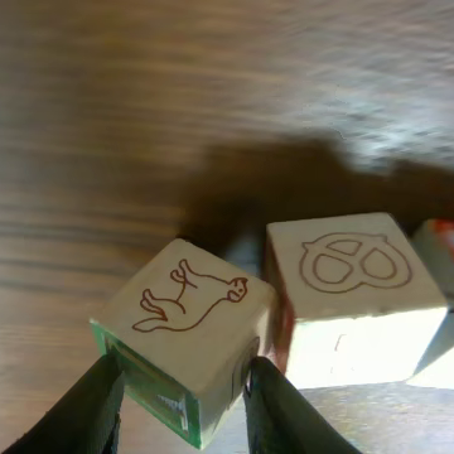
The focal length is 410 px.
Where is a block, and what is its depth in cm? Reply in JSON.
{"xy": [180, 323], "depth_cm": 8.6}
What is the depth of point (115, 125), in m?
0.083
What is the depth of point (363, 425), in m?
0.192
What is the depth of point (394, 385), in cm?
16.5
